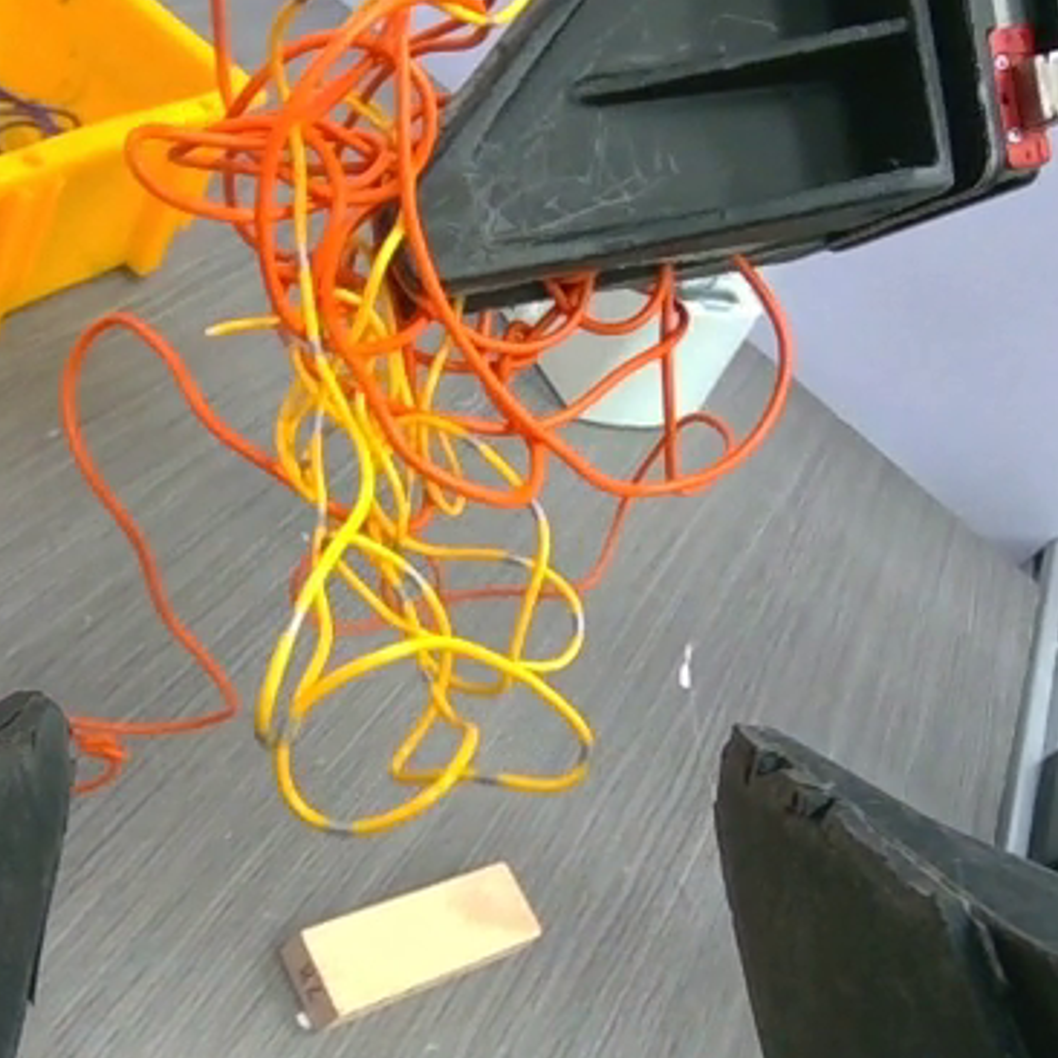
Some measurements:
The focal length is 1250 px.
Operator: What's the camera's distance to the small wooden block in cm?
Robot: Looks like 34.9 cm.
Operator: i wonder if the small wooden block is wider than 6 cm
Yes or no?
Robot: No.
